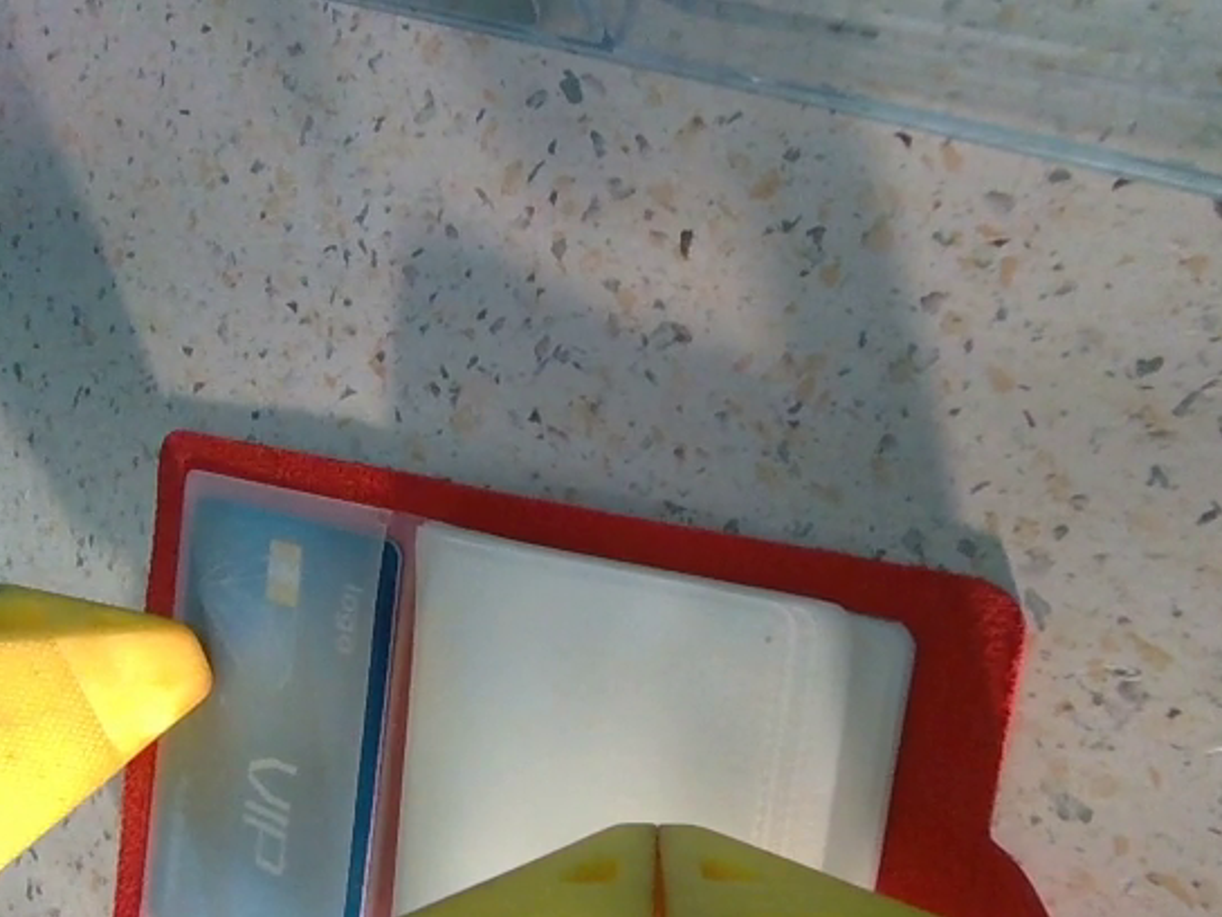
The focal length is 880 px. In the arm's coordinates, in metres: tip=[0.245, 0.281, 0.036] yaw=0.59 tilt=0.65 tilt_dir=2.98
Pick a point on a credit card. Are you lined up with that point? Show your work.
Credit card: at (266, 781)
Spot straight below the gripper: (732, 817)
Error right in the image ≈ -0.093 m
Error up in the image ≈ -0.010 m (as if seen from straight overhead; perspective puts the point's pixel above the landing spot)
Image right, in the arm's axes = (cos(yaw), sin(yaw)) = (cos(0.59), sin(0.59)) = (0.831, 0.556)
Image up, in the arm's axes = (-sin(yaw), cos(yaw)) = (-0.556, 0.831)
Move = error right * image right + error up * image up = -0.093 * (0.831, 0.556) + (-0.010) * (-0.556, 0.831) = (-0.072, -0.060) m
New position = tip + move = (0.245, 0.281) + (-0.072, -0.060) = (0.173, 0.221) m
Distance to move = sqrt((-0.072)^2 + (-0.060)^2) = 0.094 m
Lined up (within 0.02 m)? 0.094 >= 0.02, so no
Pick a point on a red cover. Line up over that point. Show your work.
Red cover: at (944, 866)
Spot straight below the gripper: (732, 817)
Error right in the image ≈ 0.024 m
Error up in the image ≈ -0.003 m
Image right, in the arm's axes = (cos(yaw), sin(yaw)) = (cos(0.59), sin(0.59)) = (0.831, 0.556)
Image up, in the arm's axes = (-sin(yaw), cos(yaw)) = (-0.556, 0.831)
Move = error right * image right + error up * image up = 0.024 * (0.831, 0.556) + (-0.003) * (-0.556, 0.831) = (0.022, 0.011) m
New position = tip + move = (0.245, 0.281) + (0.022, 0.011) = (0.267, 0.292) m
Distance to move = sqrt(0.022^2 + 0.011^2) = 0.025 m
Lined up before moving (within 0.02 m)? 0.025 >= 0.02, so no
